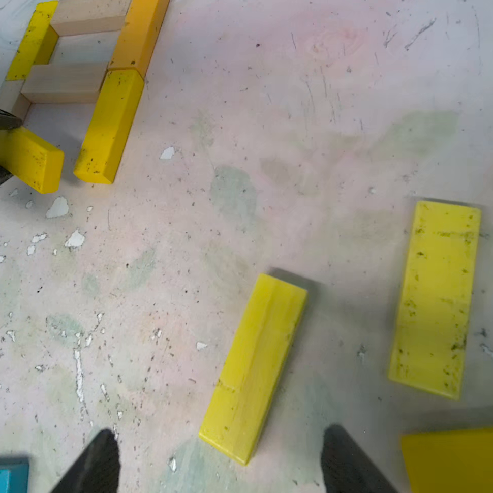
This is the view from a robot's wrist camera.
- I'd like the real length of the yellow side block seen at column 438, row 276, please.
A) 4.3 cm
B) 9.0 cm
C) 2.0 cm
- B)
